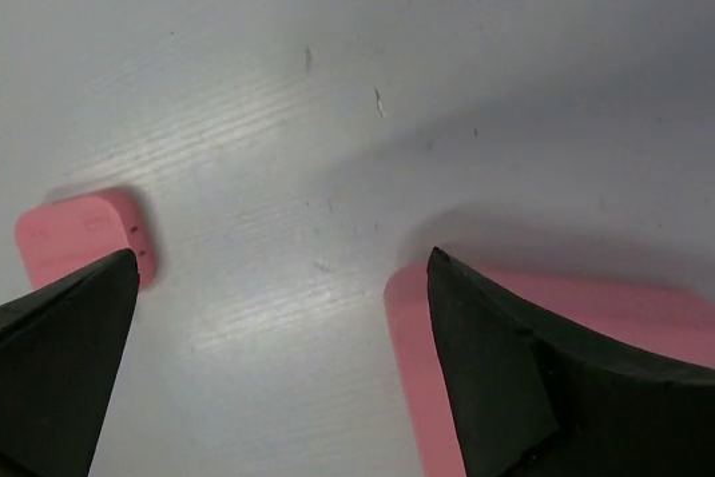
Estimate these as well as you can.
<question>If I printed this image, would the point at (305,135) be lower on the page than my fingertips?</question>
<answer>No.</answer>
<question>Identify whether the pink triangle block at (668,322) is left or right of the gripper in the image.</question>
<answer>Horizontally, the pink triangle block at (668,322) is offset from the gripper to the right.</answer>
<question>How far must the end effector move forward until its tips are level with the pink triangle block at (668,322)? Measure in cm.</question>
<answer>The forward offset of the pink triangle block at (668,322) from the gripper's fingertips along the gripper's axis is 0.9cm.</answer>
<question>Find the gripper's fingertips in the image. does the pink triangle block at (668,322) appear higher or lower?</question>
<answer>The pink triangle block at (668,322) is lower in the image.</answer>
